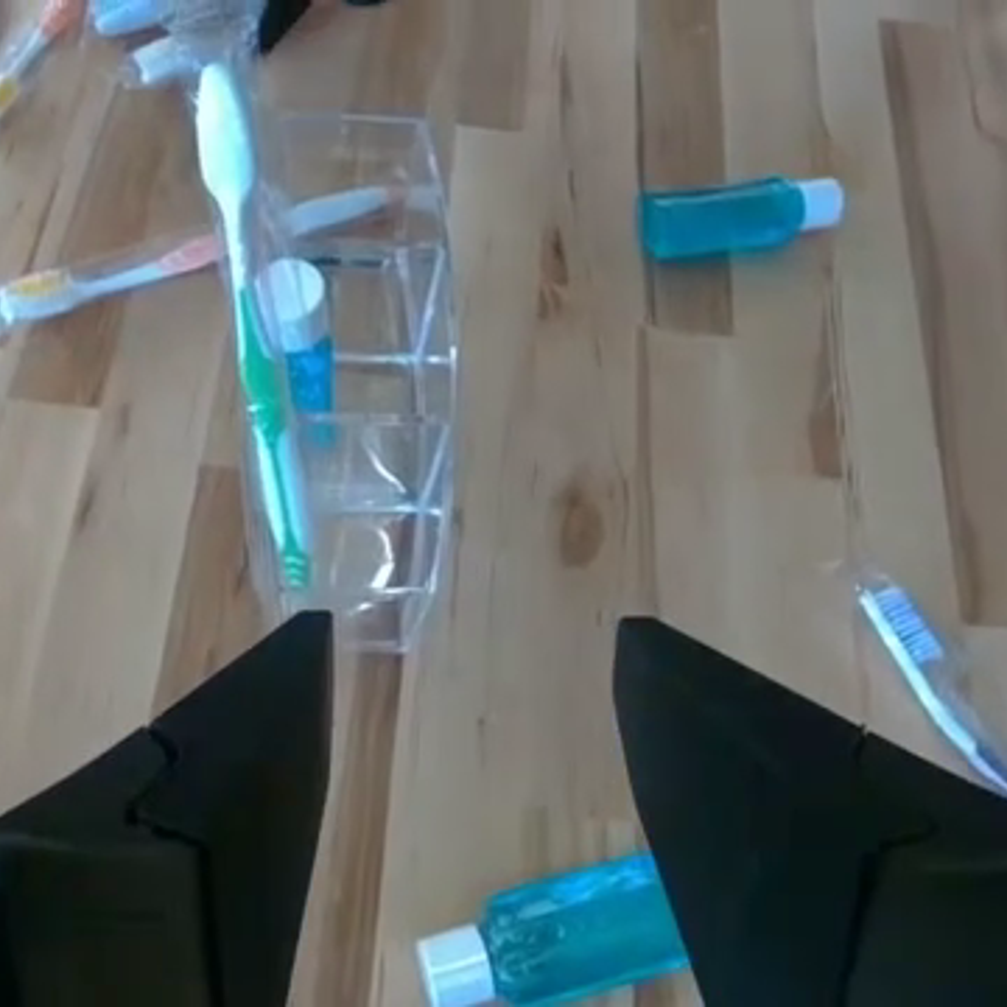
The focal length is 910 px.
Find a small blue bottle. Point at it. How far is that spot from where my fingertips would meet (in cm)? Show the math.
Where the fingertips would meet: at (475, 669), depth ~ 11.0 cm
Small blue bottle: at (737, 219), depth ~ 40.7 cm
Forward = object depth - fingertip depth = 40.7 - 11.0 = 29.7 cm
Right of the fingertips ~ 14.6 cm
Down from the fingertips ~ -15.1 cm
Total distance = sqrt(forward**2 + right**2 + down**2) = sqrt(29.7**2 + 14.6**2 + (-15.1)**2) = 36.4 cm
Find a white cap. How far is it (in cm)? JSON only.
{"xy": [451, 952], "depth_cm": 28.9}
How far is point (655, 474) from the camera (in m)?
0.38
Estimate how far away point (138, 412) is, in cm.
36.9
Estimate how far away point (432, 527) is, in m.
0.36
